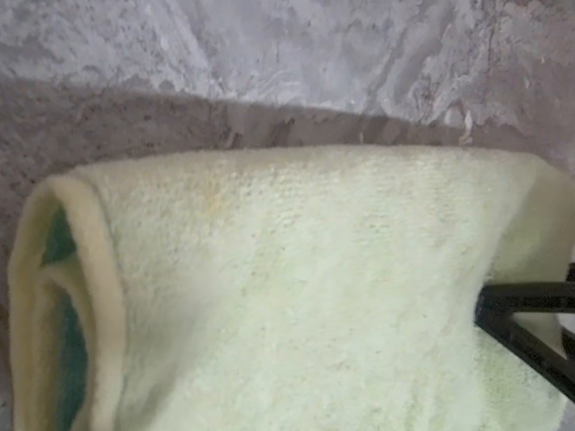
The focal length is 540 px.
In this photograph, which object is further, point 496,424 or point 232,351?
point 496,424

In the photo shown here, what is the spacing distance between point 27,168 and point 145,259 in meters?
0.030

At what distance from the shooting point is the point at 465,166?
223mm

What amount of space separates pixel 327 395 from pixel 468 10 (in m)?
0.150

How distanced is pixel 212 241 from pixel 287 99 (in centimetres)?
5.2

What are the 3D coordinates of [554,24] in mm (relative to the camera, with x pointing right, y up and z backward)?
(126, 89, -304)

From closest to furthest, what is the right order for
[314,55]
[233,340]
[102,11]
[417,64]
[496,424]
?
[102,11]
[233,340]
[314,55]
[417,64]
[496,424]

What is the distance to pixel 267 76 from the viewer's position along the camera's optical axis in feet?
0.494

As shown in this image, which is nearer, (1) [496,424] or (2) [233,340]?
(2) [233,340]

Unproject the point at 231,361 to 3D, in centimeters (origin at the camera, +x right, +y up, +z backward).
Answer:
(-1.6, -3.5, -14.2)

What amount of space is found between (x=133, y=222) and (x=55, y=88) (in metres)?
0.030

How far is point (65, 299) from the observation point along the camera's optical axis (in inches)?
4.01

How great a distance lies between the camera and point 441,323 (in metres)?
0.237

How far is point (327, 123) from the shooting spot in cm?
17.5

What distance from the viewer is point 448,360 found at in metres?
0.247

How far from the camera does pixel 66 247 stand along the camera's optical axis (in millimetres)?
100

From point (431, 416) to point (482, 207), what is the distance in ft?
0.268

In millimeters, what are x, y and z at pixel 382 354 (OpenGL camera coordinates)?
(31, -46, -206)

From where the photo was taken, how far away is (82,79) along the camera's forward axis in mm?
107

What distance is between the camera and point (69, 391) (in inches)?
4.14

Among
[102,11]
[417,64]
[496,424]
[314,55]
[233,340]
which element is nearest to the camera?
[102,11]

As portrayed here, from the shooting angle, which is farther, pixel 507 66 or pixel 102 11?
pixel 507 66

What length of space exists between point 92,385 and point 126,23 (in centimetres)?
7.1
